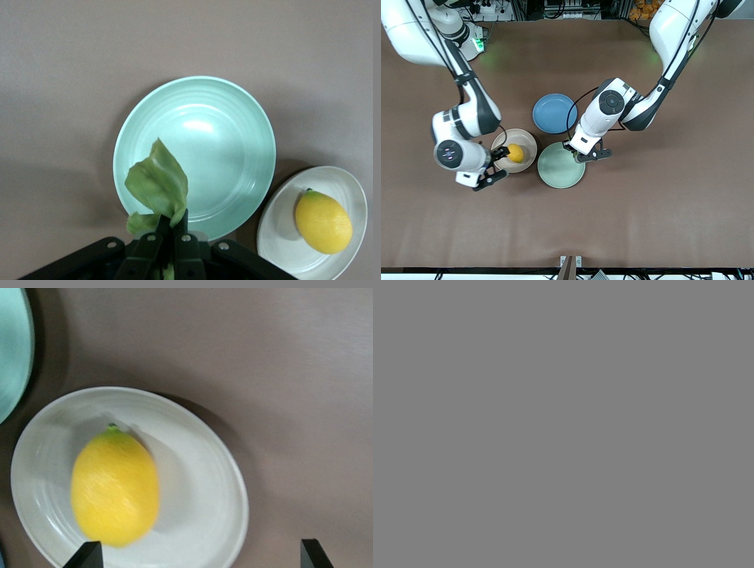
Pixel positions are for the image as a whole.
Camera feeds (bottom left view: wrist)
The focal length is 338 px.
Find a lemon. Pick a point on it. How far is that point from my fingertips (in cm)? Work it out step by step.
Where the fingertips would meet: at (202, 544), depth ≈ 16.4 cm
Lemon: at (115, 486), depth ≈ 22.5 cm
Forward = object depth - fingertip depth = 22.5 - 16.4 = 6.1 cm
Right of the fingertips ≈ -6.3 cm
Down from the fingertips ≈ -1.6 cm
Total distance = sqrt(forward^2 + right^2 + down^2) = sqrt(6.1^2 + (-6.3)^2 + (-1.6)^2) = 8.9 cm
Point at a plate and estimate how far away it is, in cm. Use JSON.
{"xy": [205, 498], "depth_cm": 27.0}
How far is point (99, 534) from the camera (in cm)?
23.2
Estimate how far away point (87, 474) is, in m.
0.223
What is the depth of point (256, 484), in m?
0.274
